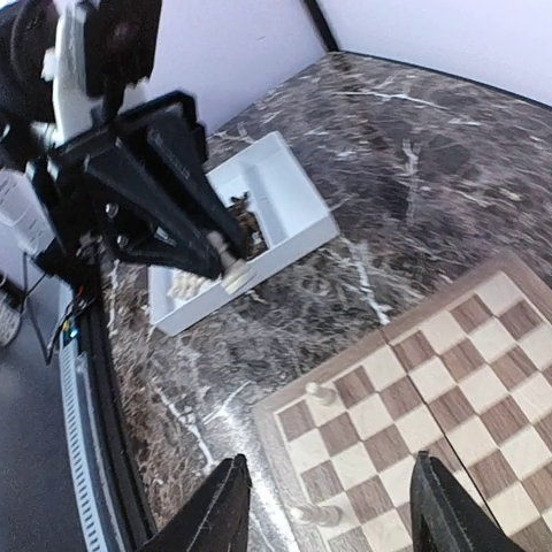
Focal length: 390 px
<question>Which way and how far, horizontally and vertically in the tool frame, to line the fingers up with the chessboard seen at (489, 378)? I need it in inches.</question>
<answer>4.9 inches to the right, 4.2 inches down</answer>
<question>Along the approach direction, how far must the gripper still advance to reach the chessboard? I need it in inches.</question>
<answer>6.3 inches</answer>
